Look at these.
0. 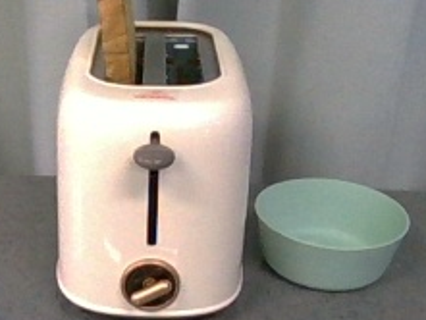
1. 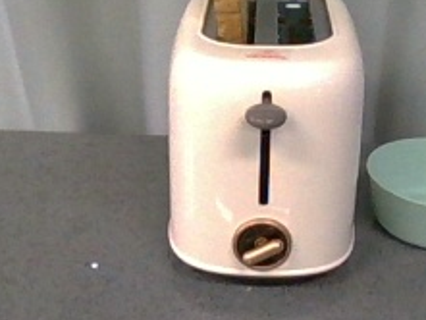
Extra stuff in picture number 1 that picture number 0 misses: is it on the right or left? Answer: left
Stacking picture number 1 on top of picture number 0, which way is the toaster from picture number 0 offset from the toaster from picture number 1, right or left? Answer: left
